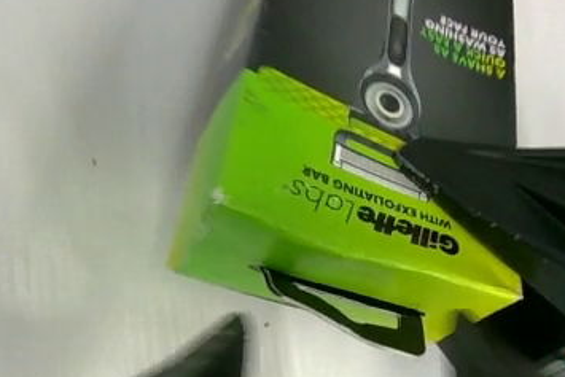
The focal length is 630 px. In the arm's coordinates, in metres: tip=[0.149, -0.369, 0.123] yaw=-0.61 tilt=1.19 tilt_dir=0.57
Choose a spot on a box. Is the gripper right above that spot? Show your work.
Box: pixel (366, 42)
Where the gripper would land: (133, 331)
Offset right in the picture ~ 0.030 m
Offset up in the picture ~ 0.090 m
Picture right, in the arm's axes = (cos(yaw), sin(yaw)) = (cos(-0.61), sin(-0.61)) = (0.820, -0.573)
Picture up, in the arm's axes = (-sin(yaw), cos(yaw)) = (0.573, 0.820)
Move = offset right * picture right + offset up * picture up = 0.030 * (0.820, -0.573) + 0.090 * (0.573, 0.820) = (0.076, 0.057) m
New position = tip + move = (0.149, -0.369) + (0.076, 0.057) = (0.225, -0.312) m
Distance to move = sqrt(0.076**2 + 0.057**2) = 0.095 m
Lined up (within 0.02 m)? 0.095 >= 0.02, so no
